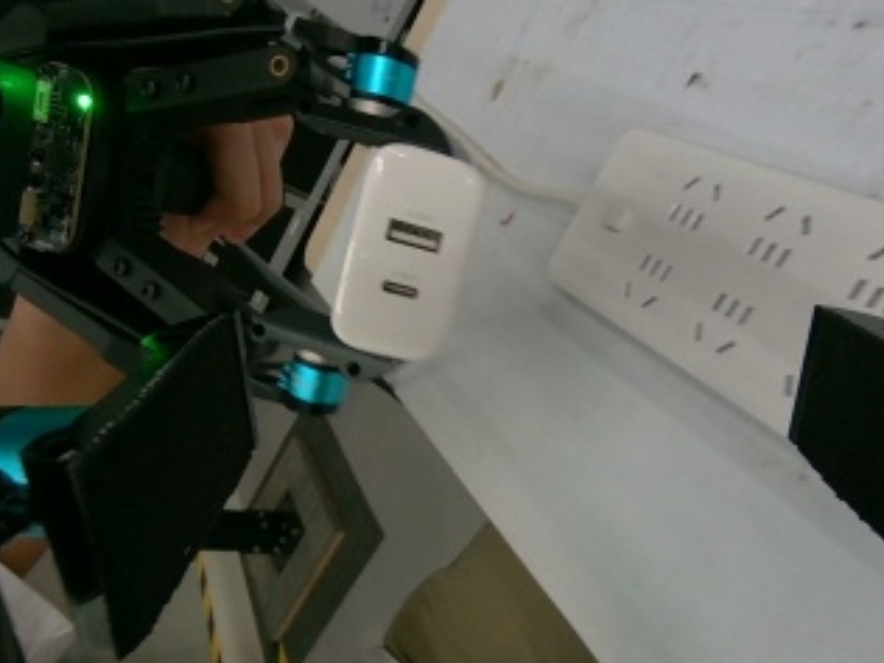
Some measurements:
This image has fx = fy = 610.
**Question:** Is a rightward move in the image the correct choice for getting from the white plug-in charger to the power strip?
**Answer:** Yes.

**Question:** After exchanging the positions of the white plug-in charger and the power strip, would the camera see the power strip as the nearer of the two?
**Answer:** Yes.

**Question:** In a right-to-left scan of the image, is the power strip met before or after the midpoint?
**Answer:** Before.

